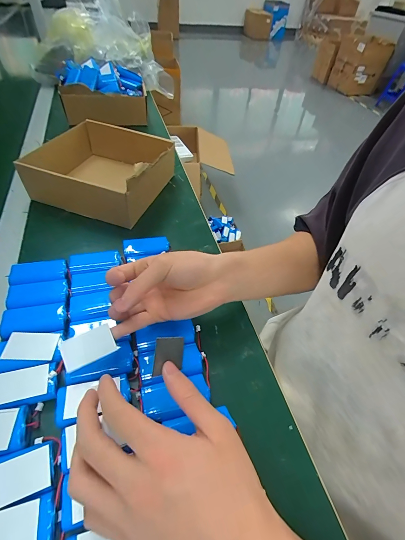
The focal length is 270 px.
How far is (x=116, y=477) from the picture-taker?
0.170 meters

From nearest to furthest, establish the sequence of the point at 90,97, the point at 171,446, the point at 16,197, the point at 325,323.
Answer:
1. the point at 171,446
2. the point at 325,323
3. the point at 16,197
4. the point at 90,97

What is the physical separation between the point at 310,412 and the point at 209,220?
1.246 meters

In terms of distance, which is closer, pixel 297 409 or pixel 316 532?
pixel 316 532

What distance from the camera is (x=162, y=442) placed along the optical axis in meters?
0.179

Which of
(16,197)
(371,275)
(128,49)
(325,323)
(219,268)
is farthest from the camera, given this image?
(128,49)

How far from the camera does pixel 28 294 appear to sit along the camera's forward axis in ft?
1.102

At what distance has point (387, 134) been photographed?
229mm

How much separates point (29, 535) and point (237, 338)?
25.0 cm

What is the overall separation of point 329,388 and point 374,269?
12.6 cm

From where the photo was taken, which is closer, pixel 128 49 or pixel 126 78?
pixel 126 78

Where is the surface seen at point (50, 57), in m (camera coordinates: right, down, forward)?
(-0.442, -0.620, 0.780)

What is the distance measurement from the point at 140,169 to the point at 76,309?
22.3 centimetres

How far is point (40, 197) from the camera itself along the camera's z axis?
0.468 m

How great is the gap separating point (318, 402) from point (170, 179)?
1.538ft

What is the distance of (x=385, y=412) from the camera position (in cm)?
21.2

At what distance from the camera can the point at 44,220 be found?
0.447m

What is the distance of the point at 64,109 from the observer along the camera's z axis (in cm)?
67.0

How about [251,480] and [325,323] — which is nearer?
[251,480]

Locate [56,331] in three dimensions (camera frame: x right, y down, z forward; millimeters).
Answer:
(-169, 71, 309)

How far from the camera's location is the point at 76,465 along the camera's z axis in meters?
0.183

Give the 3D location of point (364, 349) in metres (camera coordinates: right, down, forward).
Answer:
(0.133, 0.065, 0.218)

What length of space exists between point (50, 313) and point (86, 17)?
926 millimetres
